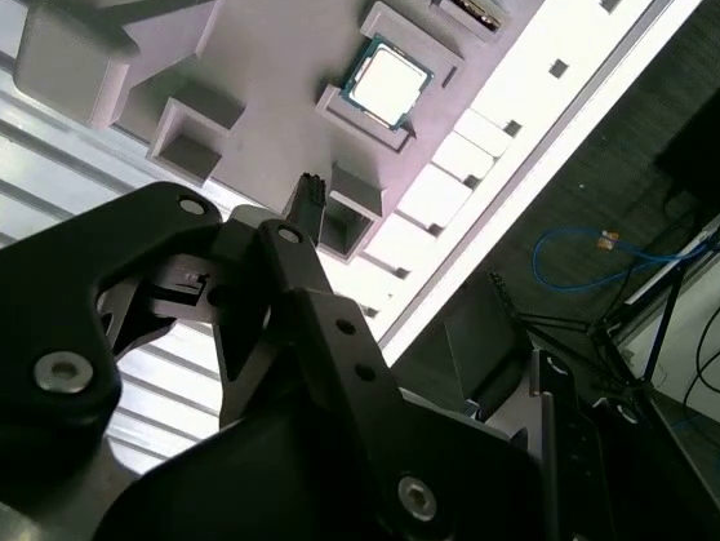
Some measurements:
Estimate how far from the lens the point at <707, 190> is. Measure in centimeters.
108.4
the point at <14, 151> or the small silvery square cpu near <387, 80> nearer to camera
small silvery square cpu near <387, 80>
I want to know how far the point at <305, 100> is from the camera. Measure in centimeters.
29.3
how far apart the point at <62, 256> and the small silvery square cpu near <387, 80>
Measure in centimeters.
22.8
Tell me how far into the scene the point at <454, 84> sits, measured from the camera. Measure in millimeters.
278
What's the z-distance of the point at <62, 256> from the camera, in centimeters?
7.8
